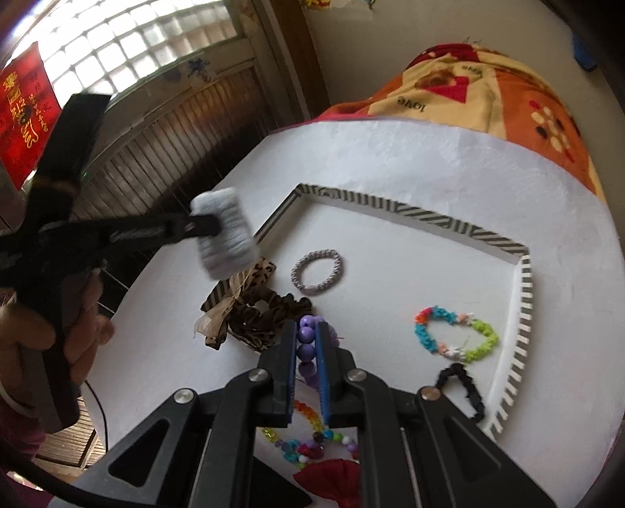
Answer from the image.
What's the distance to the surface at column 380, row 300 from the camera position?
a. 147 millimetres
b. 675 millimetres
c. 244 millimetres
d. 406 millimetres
c.
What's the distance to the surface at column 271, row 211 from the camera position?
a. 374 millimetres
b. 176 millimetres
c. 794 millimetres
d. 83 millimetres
a.
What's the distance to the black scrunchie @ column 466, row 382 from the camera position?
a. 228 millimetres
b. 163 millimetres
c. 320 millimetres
b.
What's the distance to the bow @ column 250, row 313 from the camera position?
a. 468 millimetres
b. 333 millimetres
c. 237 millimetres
c.
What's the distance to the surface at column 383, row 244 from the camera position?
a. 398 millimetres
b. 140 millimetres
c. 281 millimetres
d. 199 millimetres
c.
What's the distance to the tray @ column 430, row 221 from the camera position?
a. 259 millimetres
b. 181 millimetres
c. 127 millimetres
a.
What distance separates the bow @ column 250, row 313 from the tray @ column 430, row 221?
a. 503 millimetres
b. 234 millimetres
b.
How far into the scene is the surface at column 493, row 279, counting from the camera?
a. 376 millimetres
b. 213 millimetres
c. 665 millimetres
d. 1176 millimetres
b.
